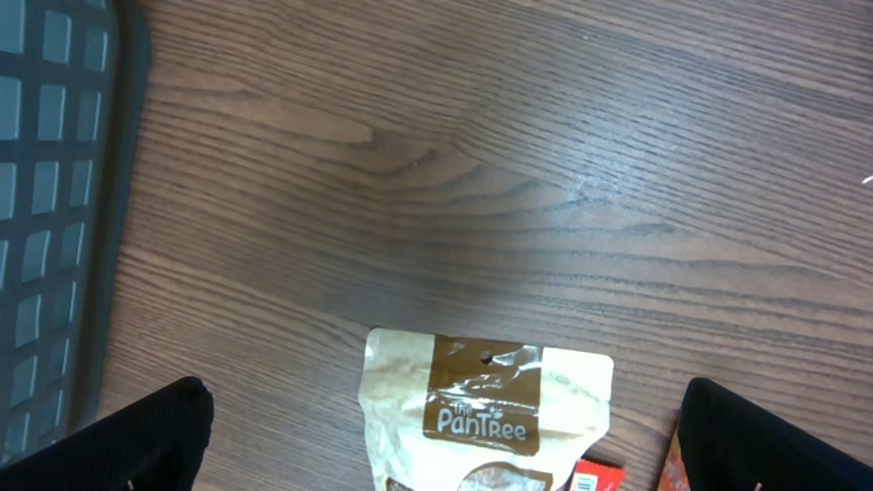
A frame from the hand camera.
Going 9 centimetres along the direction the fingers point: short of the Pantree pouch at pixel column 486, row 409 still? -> yes
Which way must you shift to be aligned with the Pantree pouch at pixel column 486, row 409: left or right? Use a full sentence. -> The Pantree pouch at pixel column 486, row 409 lies to the gripper's right.
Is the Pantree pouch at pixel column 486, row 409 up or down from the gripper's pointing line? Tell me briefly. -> Move the gripper down.
